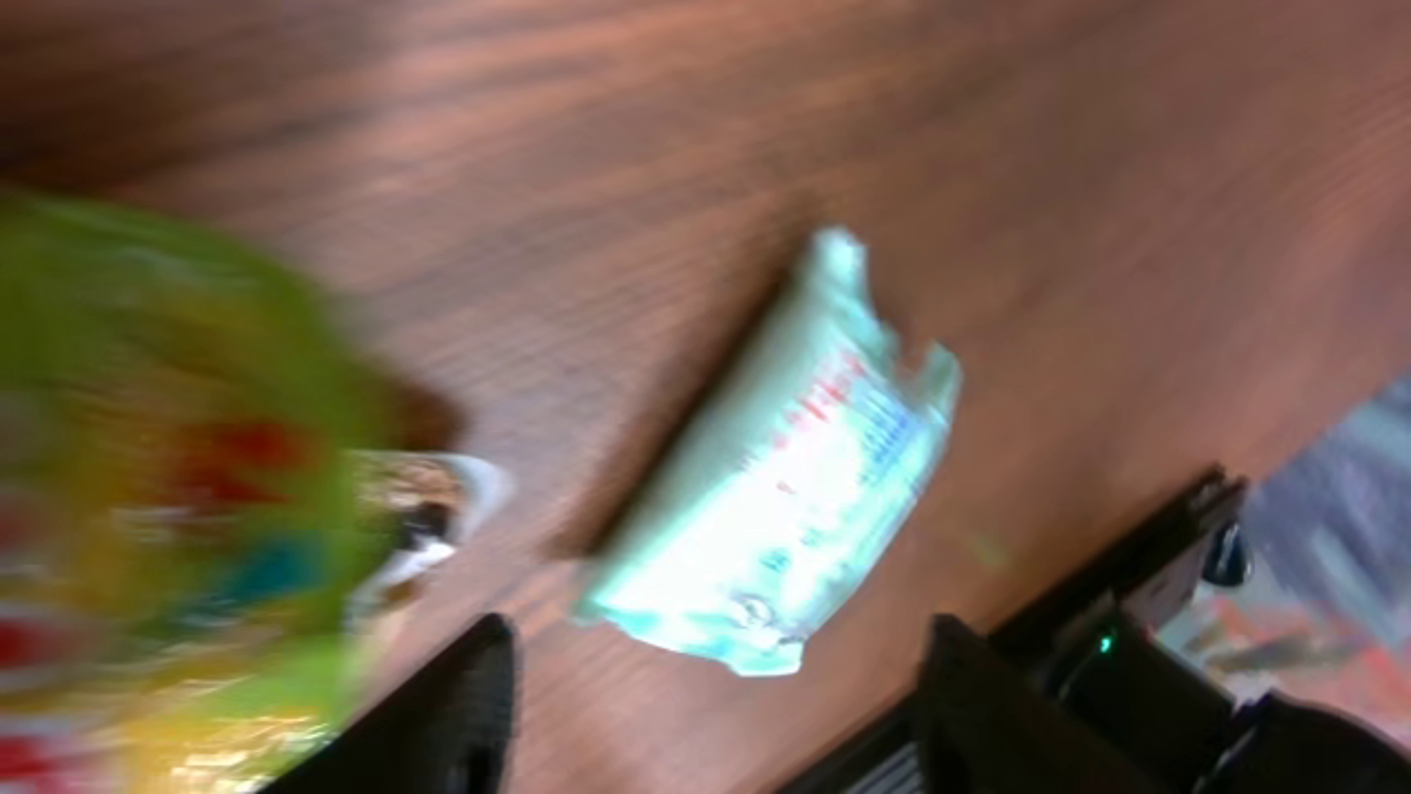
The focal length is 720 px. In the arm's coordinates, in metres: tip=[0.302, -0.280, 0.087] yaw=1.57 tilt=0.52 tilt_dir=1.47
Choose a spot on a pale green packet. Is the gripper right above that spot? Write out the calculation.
Pale green packet: pixel (777, 499)
Going straight down, the gripper lands at: (498, 365)
Gap right in the image ~ 0.060 m
Gap up in the image ~ -0.040 m
Image right, in the arm's axes = (cos(yaw), sin(yaw)) = (cos(1.57), sin(1.57)) = (0.001, 1.000)
Image up, in the arm's axes = (-sin(yaw), cos(yaw)) = (-1.000, 0.001)
Move = gap right * image right + gap up * image up = 0.060 * (0.001, 1.000) + (-0.040) * (-1.000, 0.001) = (0.040, 0.060) m
New position = tip + move = (0.302, -0.280) + (0.040, 0.060) = (0.342, -0.220) m
Length of the move = sqrt(0.040**2 + 0.060**2) = 0.072 m
Lined up (within 0.02 m)? 0.072 >= 0.02, so no
